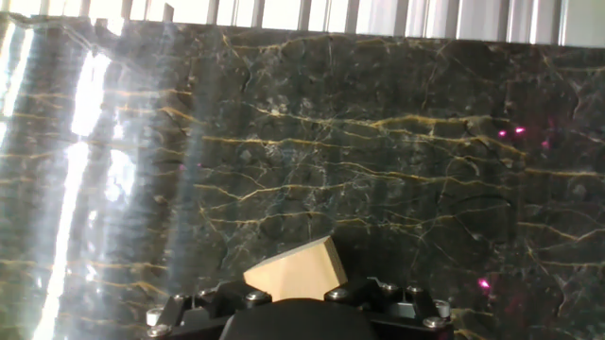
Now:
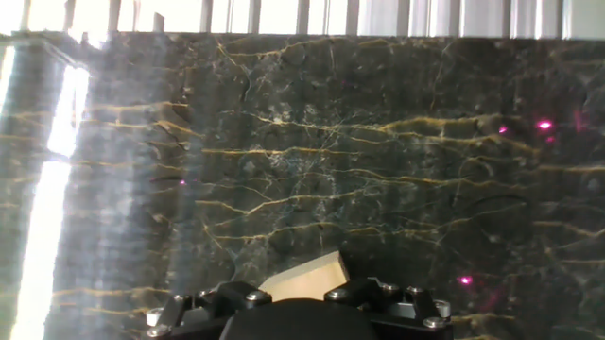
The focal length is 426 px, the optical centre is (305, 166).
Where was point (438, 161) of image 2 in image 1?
[426, 158]
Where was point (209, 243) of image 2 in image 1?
[204, 225]
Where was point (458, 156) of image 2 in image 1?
[446, 155]
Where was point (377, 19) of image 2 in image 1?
[376, 19]
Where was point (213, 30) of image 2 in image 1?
[218, 23]
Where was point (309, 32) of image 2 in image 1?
[310, 28]
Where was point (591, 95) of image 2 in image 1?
[582, 102]
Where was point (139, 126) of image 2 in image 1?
[145, 111]
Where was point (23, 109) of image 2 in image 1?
[39, 89]
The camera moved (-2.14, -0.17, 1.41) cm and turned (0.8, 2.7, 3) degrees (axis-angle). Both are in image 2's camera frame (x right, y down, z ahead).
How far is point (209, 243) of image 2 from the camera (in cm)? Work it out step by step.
In image 1: (204, 225)
Lens distortion: small
Without the rotation = (204, 225) rotated by (-0.8, -2.7, -3) degrees = (186, 238)
Parallax in x = 186 - 209 = -23 px
Pixels from centre = 186 - 305 = -119 px
Depth = (focal length · move right - pixels from centre · move ahead) / parallax = (426 · (-2.14) - (-119) · 1.41) / (-23) = (-911.64 - (-167.79)) / (-23) = -743.85 / (-23) = 32.3 cm
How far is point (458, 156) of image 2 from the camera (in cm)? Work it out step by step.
In image 1: (446, 155)
Lens distortion: small
Without the rotation = (446, 155) rotated by (-0.8, -2.7, -3) degrees = (423, 154)
Parallax in x = 423 - 458 = -35 px
Pixels from centre = 423 - 305 = 118 px
Depth = (focal length · move right - pixels from centre · move ahead) / parallax = (426 · (-2.14) - 118 · 1.41) / (-35) = (-911.64 - 166.38) / (-35) = -1078.02 / (-35) = 30.8 cm
